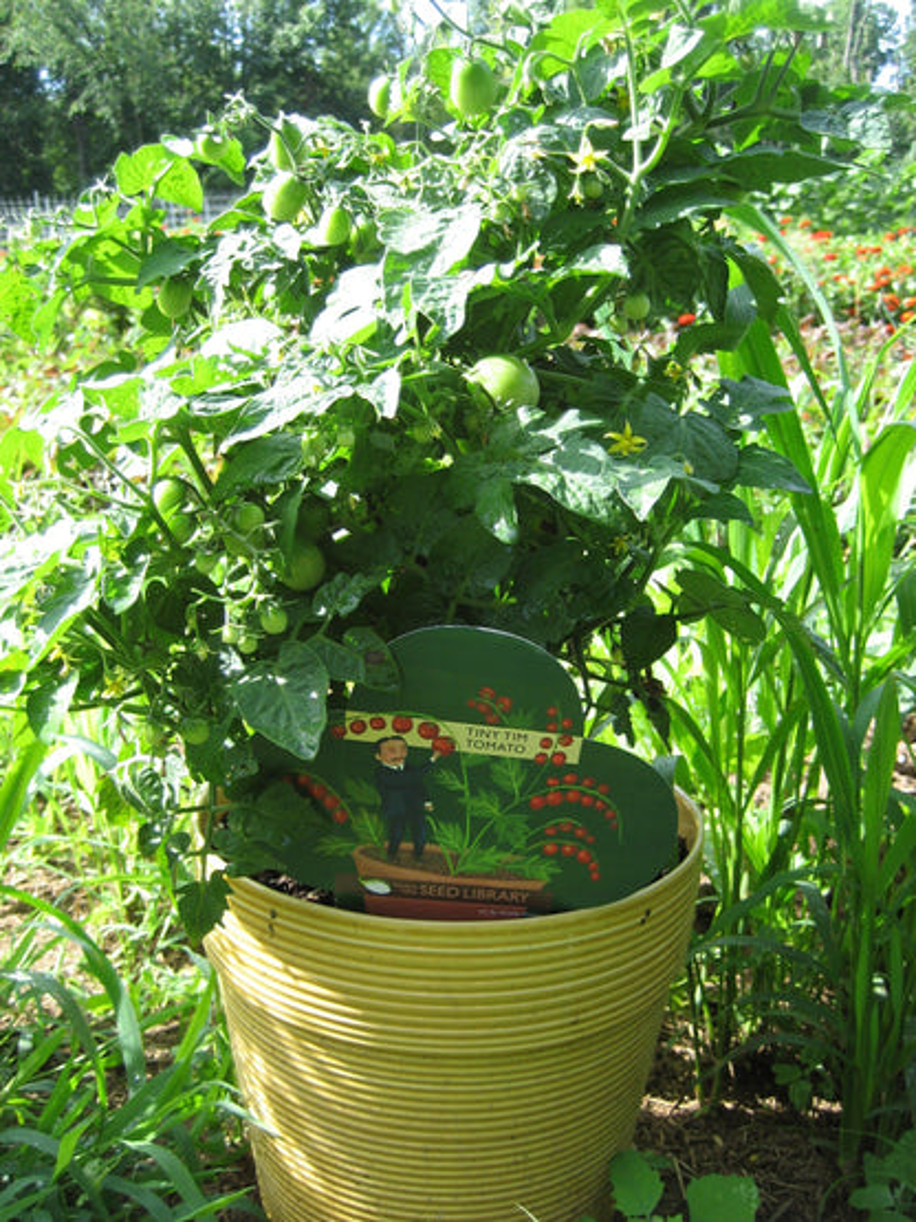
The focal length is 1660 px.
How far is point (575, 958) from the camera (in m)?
0.894
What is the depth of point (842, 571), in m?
1.042
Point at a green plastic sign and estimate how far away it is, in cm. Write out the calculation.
Position in the image: (476, 791)
Endpoints: (287, 773), (674, 809)
Size in pixels = √((674 − 287)² + (809 − 773)²) = 389 px
Actual size ≈ 21.2 cm
Distance = focal length × actual size ÷ size in pixels = 1660 × 21.2 ÷ 389 = 90.5 cm
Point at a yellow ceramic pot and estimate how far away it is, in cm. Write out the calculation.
Position in the image: (445, 1051)
Endpoints: (243, 1082), (661, 1016)
Size in pixels = √((661 − 243)² + (1082 − 1016)²) = 423 px
Actual size ≈ 23.5 cm
Distance = focal length × actual size ÷ size in pixels = 1660 × 23.5 ÷ 423 = 92.2 cm
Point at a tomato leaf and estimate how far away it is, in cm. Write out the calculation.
Position in the image: (285, 699)
Endpoints: (280, 646), (302, 758)
Size in pixels = √((302 − 280)² + (758 − 646)²) = 114 px
Actual size ≈ 5.6 cm
Distance = focal length × actual size ÷ size in pixels = 1660 × 5.6 ÷ 114 = 81.5 cm
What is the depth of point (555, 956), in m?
0.887
